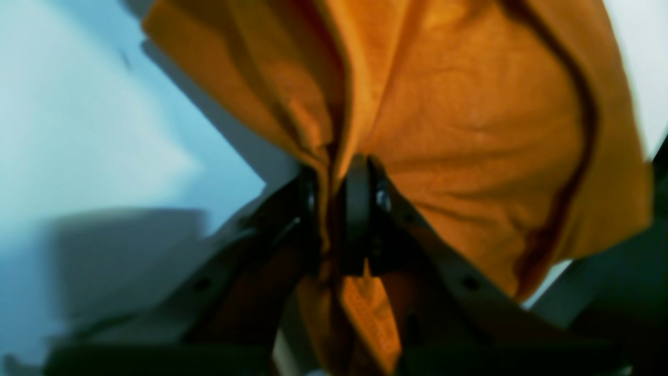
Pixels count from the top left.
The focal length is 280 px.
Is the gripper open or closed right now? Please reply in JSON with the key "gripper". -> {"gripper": "closed"}
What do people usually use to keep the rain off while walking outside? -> An umbrella
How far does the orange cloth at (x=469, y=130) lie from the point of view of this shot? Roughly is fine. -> Roughly 5 in from the viewpoint.
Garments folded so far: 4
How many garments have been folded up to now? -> 4 garments
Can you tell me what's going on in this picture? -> A dark gripper is pinching a bunched-up piece of orange cloth above a pale surface.
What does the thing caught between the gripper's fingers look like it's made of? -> It looks like it's made of soft, thin fabric.
